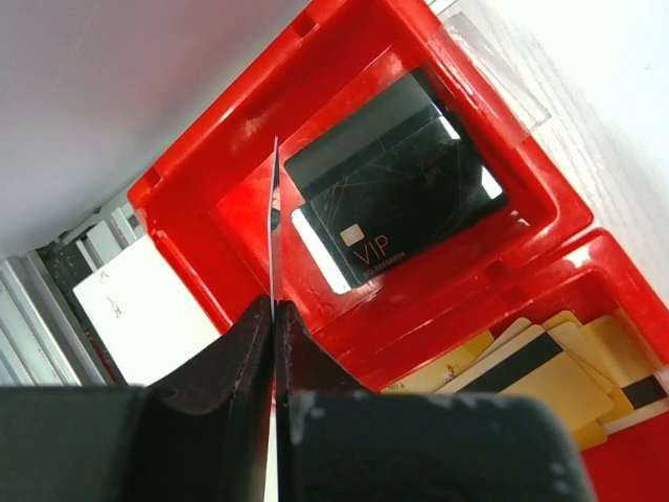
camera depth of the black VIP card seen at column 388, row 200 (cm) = 24
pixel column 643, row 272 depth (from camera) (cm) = 22
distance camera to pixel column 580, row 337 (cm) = 23
